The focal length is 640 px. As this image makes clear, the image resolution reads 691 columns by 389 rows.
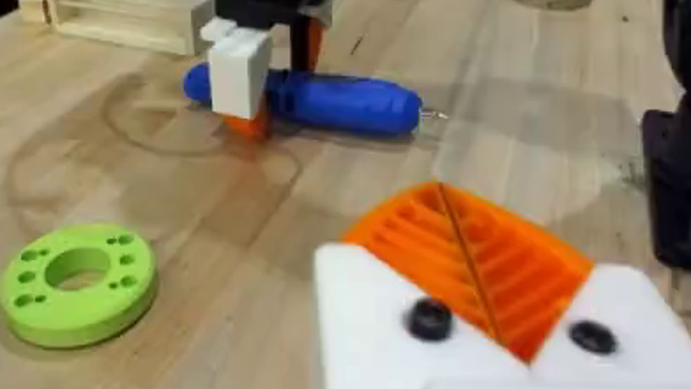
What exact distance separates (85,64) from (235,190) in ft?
0.896

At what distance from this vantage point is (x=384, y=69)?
0.643 m

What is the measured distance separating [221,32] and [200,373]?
0.251 meters

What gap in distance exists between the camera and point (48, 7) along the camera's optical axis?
2.287 ft

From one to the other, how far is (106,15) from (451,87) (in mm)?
381

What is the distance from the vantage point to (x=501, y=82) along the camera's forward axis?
0.630 m

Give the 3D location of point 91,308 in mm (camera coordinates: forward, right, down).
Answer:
(346, -139, 63)

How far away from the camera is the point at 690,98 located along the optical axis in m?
0.438

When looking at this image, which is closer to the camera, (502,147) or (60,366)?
(60,366)

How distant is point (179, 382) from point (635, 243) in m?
0.307

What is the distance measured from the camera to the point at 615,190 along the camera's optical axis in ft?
1.628

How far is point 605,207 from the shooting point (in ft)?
1.567

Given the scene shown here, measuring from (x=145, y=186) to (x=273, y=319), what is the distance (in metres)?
0.162

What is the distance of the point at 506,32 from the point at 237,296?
1.582 ft

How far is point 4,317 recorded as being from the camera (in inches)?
14.28

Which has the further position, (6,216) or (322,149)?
(322,149)

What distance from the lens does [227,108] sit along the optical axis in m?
0.472

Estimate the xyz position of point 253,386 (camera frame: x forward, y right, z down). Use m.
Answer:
(0.338, -0.048, 0.099)

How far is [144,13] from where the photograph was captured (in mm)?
659

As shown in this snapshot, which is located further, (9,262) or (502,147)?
(502,147)

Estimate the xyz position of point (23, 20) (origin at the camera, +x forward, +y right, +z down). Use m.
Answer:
(0.715, -0.378, -0.204)

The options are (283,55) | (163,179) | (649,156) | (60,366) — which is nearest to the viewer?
(60,366)

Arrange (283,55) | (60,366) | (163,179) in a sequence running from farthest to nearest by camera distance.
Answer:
(283,55) → (163,179) → (60,366)
